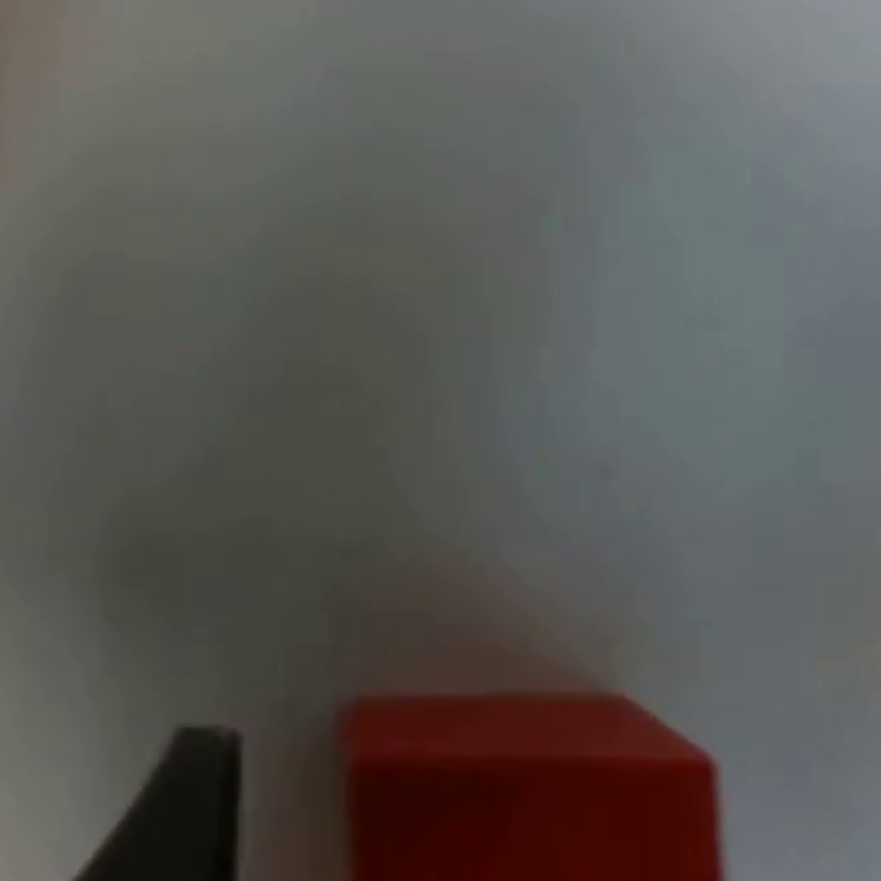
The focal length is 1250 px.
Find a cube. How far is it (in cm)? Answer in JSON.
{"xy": [527, 818], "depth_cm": 17.3}
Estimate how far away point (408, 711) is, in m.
0.21
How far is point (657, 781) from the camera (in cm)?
17.2
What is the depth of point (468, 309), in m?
0.23
